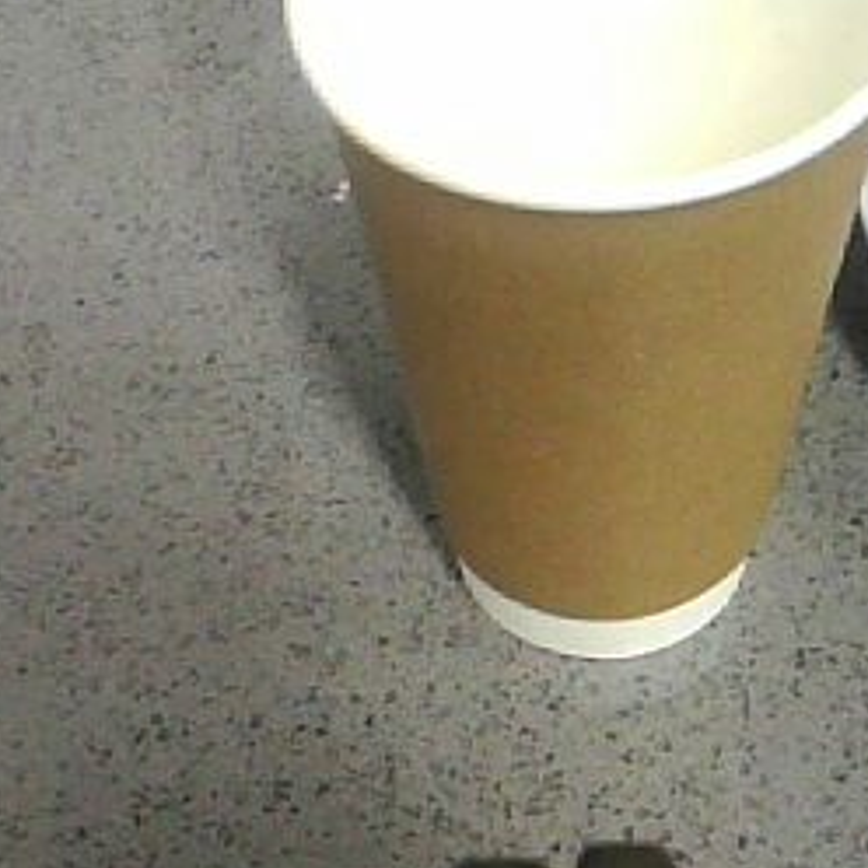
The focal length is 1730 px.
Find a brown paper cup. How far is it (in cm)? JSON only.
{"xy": [607, 26], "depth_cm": 28.6}
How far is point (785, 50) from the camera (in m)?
0.266
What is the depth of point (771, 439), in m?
0.281
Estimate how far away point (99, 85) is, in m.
0.423
